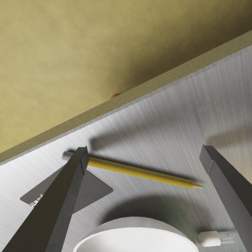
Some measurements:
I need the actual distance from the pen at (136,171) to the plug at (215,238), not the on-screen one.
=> About 14.2cm
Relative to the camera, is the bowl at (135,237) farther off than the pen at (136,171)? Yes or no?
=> Yes
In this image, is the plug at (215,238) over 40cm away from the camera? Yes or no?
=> No
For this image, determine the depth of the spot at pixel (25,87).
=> About 85.9cm
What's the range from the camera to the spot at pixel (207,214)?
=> About 18.1cm
